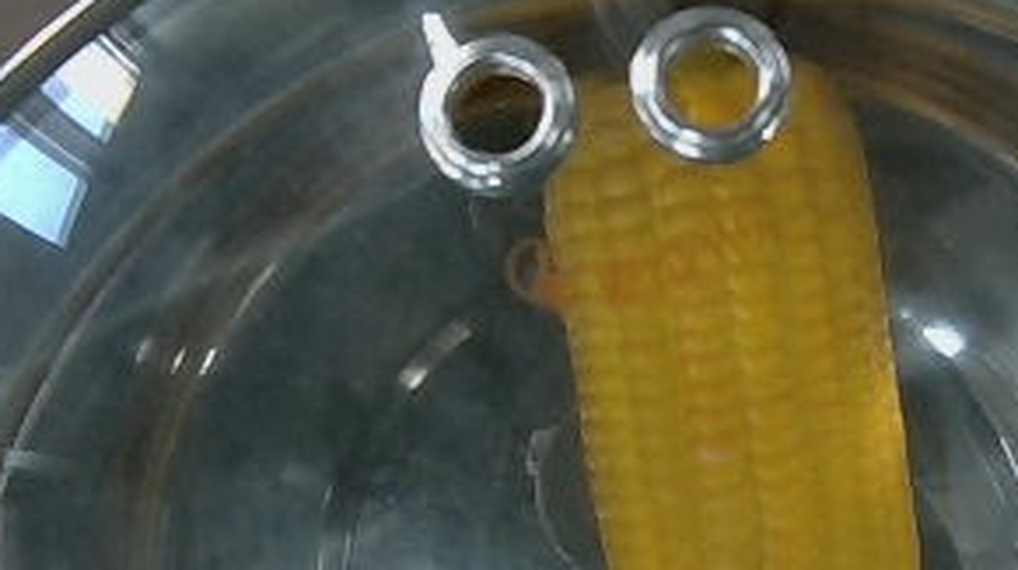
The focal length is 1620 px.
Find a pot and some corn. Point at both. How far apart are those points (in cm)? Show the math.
Pot: pixel (169, 512), depth ≈ 23.7 cm
Corn: pixel (718, 288), depth ≈ 22.7 cm
Difference across the image ≈ 8.6 cm
Depth difference = 23.7 - 22.7 = 1.0 cm
Distance = √(difference across the image² + depth difference²) = √(8.6² + 1.0²) = 8.7 cm
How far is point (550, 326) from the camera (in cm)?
27.7
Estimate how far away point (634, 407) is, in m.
0.23
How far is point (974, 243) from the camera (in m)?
0.26
